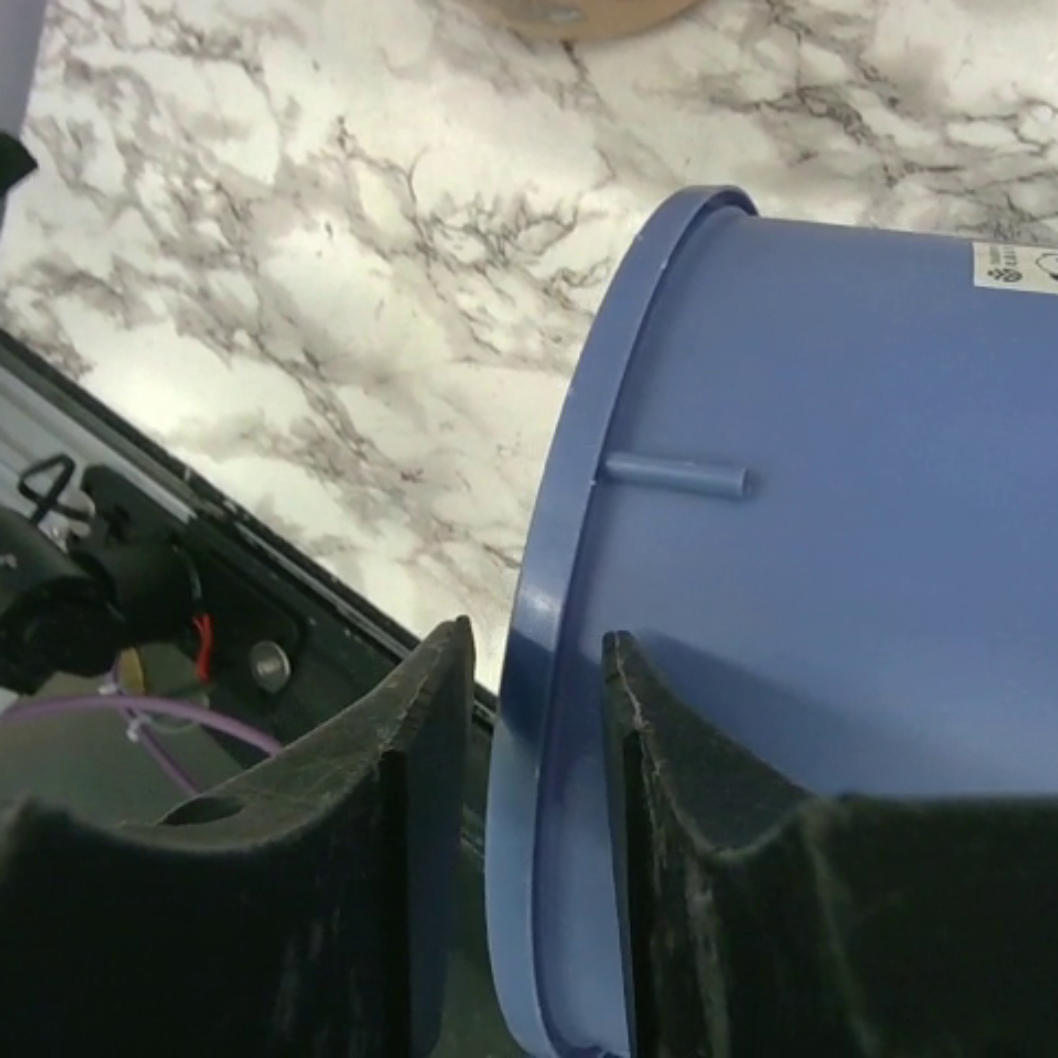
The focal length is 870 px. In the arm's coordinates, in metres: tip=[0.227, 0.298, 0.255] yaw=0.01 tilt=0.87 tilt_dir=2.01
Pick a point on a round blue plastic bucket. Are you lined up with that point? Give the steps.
Round blue plastic bucket: pixel (926, 523)
Spot straight below the gripper: (535, 648)
Error right in the image: about 0.060 m
Error up in the image: about 0.021 m
Image right, in the arm's axes = (cos(yaw), sin(yaw)) = (cos(0.01), sin(0.01)) = (1.000, 0.010)
Image up, in the arm's axes = (-sin(yaw), cos(yaw)) = (-0.010, 1.000)
Move = error right * image right + error up * image up = 0.060 * (1.000, 0.010) + 0.021 * (-0.010, 1.000) = (0.060, 0.022) m
Target = tip + move = (0.227, 0.298) + (0.060, 0.022) = (0.287, 0.320) m
Length of the move = sqrt(0.060^2 + 0.022^2) = 0.064 m
Lined up (within 0.02 m)? 0.064 >= 0.02, so no
